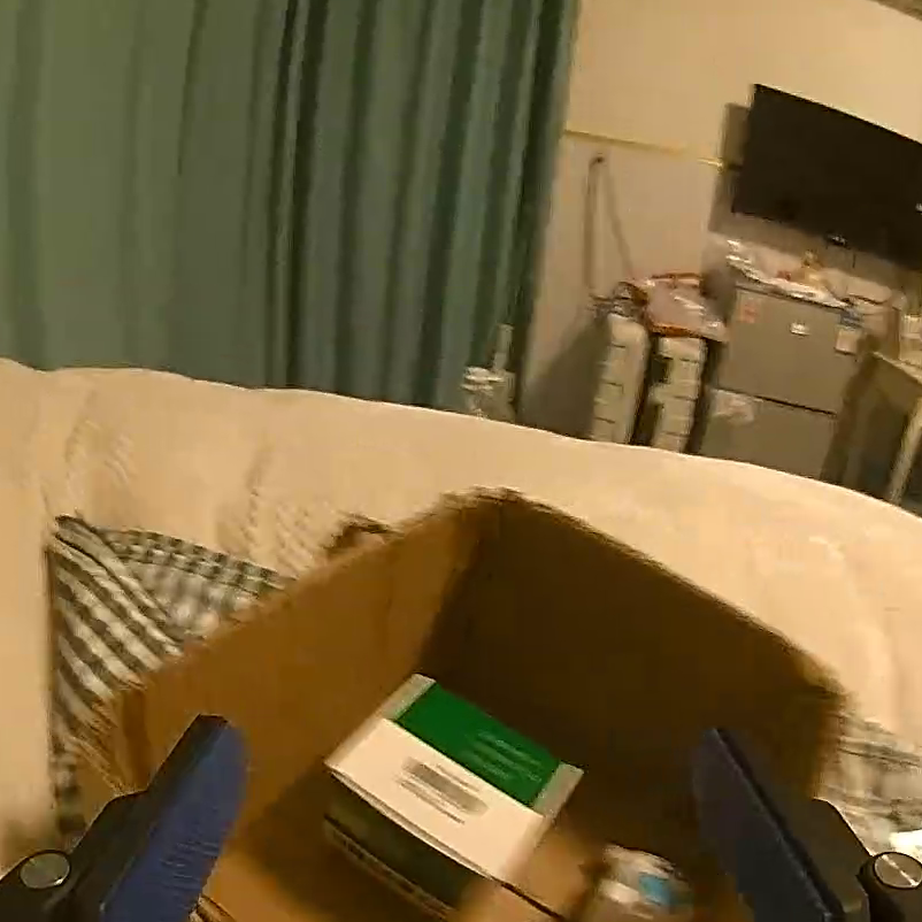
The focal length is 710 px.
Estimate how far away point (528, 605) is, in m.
0.400
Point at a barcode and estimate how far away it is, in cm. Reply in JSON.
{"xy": [423, 777], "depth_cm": 30.4}
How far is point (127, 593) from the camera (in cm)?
44.0
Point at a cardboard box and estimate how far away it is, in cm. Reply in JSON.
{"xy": [563, 632], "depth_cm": 39.2}
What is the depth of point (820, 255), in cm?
196.0
